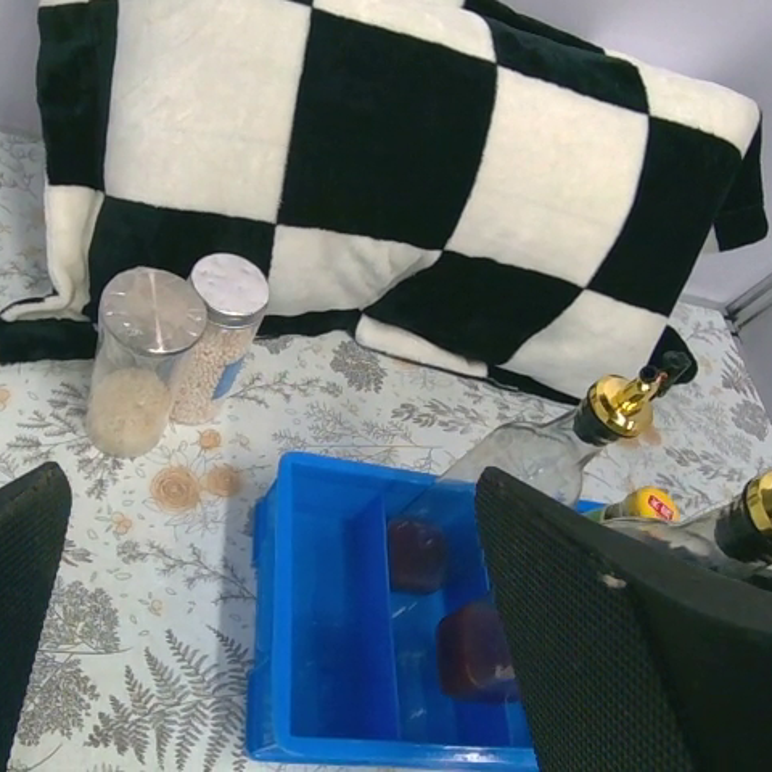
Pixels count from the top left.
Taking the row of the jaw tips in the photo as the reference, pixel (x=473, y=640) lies below it.
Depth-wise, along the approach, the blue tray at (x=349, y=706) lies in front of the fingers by 2.5 in.
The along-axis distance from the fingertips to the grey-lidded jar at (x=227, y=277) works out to 11.5 in.
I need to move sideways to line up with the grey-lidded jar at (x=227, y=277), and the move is 1.5 in to the left.
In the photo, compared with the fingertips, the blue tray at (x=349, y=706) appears lower.
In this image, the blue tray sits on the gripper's right.
